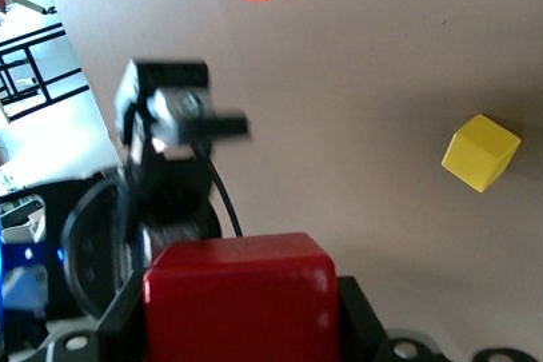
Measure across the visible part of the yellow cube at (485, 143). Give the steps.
True size ≈ 6.8 cm
Edge pixels: (461, 179), (498, 124)
Apparent size = √((498 − 461)² + (179 − 124)²) = 66 px
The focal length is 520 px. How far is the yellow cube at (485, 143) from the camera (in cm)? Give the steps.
Distance from the camera = focal length × true size / apparent size = 520 × 6.8 / 66 = 53.6 cm
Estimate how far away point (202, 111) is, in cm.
23.2
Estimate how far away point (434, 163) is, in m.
0.615
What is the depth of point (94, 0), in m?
1.186
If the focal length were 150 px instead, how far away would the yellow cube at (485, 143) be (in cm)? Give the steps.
Distance from the camera = focal length × true size / apparent size = 150 × 6.8 / 66 = 15.5 cm
